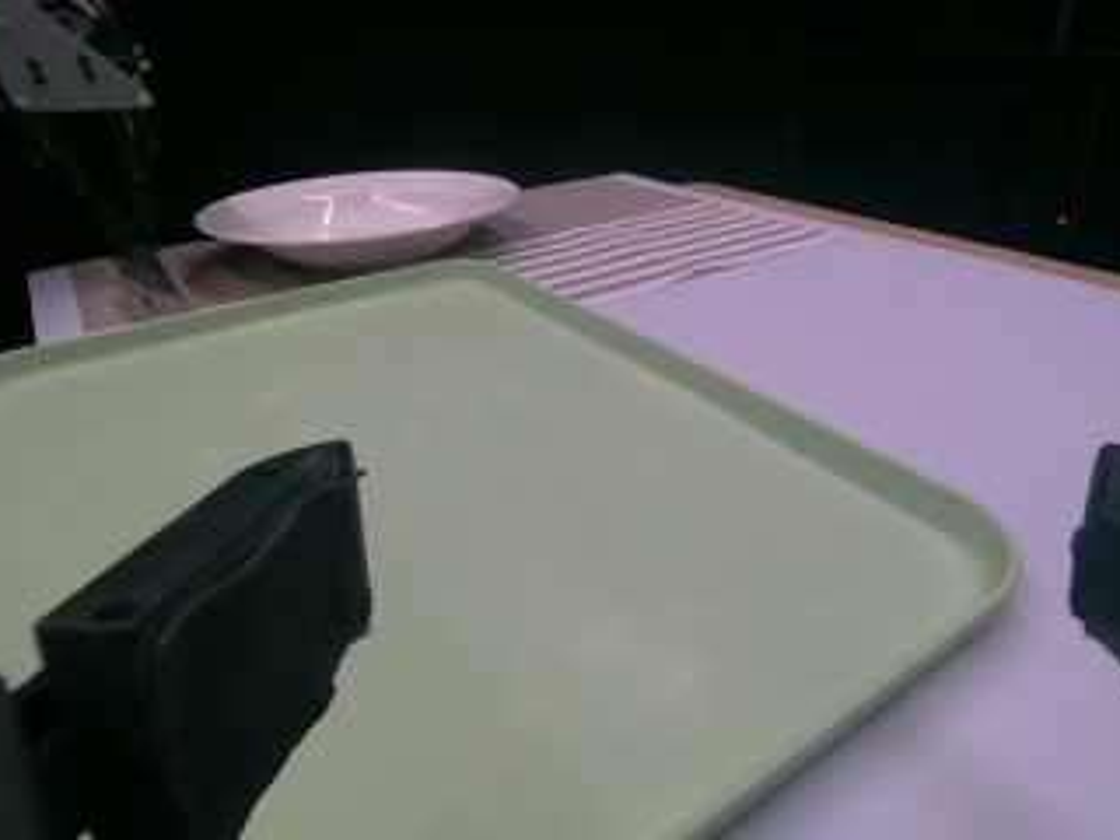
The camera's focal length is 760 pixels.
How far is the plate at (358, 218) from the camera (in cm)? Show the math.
True span ≈ 20.1 cm
Edge pixels: (197, 220), (481, 220)
Apparent span = 481 - 197 = 284 px
Depth = focal length * true span / apparent span = 760 * 20.1 / 284 = 53.8 cm
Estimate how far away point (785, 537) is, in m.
0.236
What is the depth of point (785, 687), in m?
0.184
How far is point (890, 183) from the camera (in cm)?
137.7
